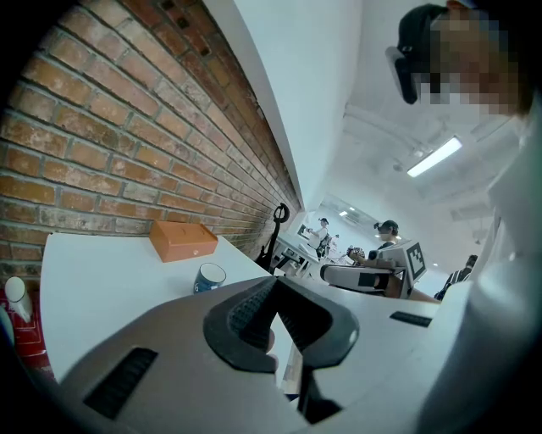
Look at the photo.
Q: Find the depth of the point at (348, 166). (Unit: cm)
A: 282.7
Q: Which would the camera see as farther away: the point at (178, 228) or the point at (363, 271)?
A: point at (178, 228)
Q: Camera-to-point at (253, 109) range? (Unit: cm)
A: 48.4
